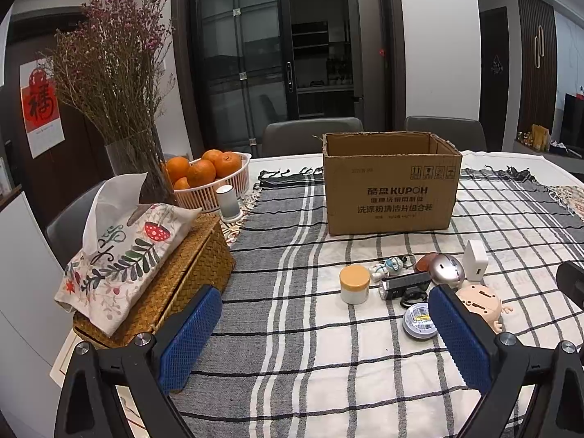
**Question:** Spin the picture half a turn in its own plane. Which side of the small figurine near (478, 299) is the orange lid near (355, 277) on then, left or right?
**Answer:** right

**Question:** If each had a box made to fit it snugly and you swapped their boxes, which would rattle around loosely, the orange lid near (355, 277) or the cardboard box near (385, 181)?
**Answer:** the orange lid

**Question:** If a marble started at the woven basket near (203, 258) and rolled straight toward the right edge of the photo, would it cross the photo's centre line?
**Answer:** yes

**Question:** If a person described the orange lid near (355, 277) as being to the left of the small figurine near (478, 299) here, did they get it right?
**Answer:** yes

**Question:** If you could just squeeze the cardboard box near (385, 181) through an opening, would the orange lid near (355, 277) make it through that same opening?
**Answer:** yes

